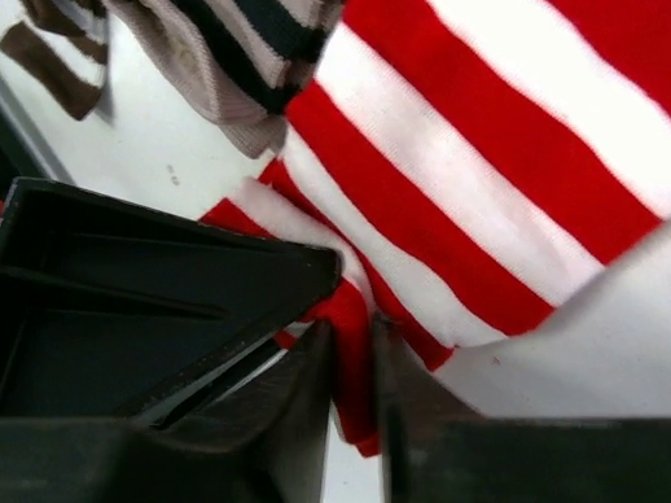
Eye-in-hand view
### On which side should I place a label so it sits over the fabric seen at (507,117), right or left? Answer in JSON.
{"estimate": "right"}

### Which answer, left or right, is the mistaken side of the gripper where the sock seen at (57,43) sits in the camera view? Answer in JSON.
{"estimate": "right"}

